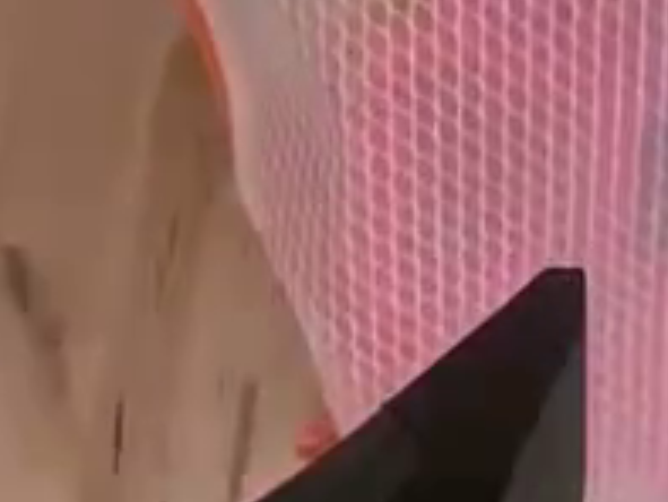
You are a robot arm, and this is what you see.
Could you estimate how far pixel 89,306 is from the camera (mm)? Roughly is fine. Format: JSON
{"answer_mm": 232}
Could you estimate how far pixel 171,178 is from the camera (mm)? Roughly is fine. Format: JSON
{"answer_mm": 227}
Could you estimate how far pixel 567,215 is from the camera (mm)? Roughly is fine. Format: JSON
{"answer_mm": 176}
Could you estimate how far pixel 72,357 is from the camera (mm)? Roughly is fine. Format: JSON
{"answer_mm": 234}
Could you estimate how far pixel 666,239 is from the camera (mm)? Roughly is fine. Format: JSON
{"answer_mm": 176}
